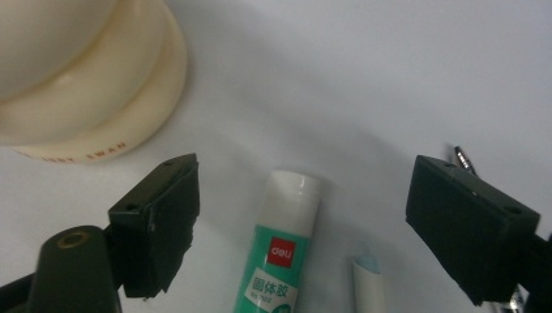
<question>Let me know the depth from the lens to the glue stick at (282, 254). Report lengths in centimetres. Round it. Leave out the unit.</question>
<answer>12</answer>
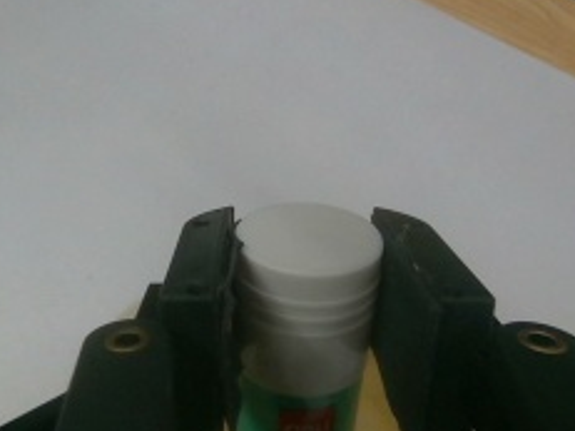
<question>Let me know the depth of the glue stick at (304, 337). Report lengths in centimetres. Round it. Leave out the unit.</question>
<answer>9</answer>
